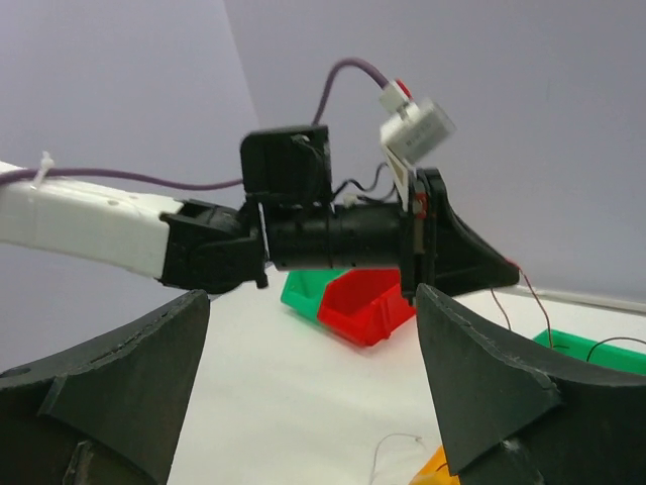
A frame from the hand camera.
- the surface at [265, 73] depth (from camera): 91 cm
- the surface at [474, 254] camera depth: 32 cm
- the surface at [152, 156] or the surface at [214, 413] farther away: the surface at [152, 156]
